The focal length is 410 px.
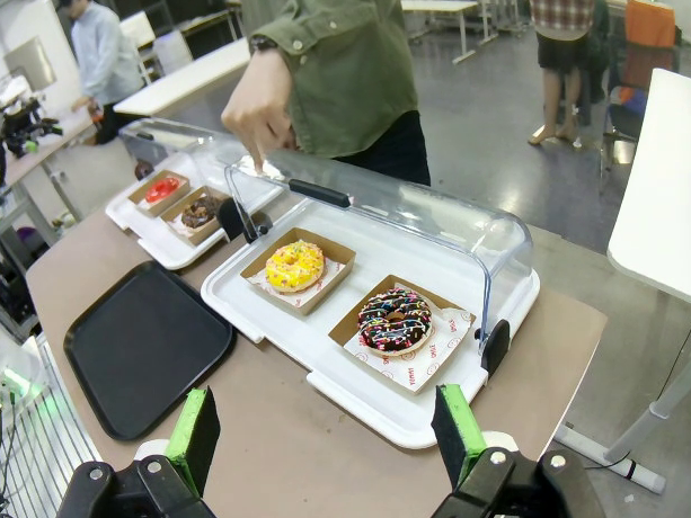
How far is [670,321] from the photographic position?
1.186m

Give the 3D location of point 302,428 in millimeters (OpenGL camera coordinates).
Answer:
(-52, -205, -462)

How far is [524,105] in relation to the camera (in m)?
2.771

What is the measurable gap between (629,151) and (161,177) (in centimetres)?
247.1

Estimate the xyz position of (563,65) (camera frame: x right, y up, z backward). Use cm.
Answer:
(124.1, 111.7, -192.2)

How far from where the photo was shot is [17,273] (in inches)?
73.82

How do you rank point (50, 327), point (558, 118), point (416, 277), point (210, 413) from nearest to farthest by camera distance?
1. point (210, 413)
2. point (416, 277)
3. point (50, 327)
4. point (558, 118)

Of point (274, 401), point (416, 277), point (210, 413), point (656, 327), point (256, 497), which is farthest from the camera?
point (656, 327)

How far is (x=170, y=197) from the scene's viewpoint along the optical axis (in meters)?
0.891

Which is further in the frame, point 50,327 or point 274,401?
point 50,327

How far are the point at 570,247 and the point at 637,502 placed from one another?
109.8 centimetres

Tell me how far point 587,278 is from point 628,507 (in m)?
0.914

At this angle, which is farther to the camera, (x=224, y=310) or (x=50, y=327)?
(x=50, y=327)

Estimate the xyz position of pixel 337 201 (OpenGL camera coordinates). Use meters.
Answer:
(-0.009, 0.063, -0.438)

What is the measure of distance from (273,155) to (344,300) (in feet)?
0.784

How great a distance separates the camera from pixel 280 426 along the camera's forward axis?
46.9 centimetres

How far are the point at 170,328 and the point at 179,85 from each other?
4.799ft

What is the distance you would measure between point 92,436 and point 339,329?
41.8 cm

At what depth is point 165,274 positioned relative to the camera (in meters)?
0.729

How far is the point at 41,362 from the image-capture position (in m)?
0.790

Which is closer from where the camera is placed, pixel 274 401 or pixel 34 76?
pixel 274 401

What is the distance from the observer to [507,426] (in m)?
0.409

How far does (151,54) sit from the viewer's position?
3.679 meters
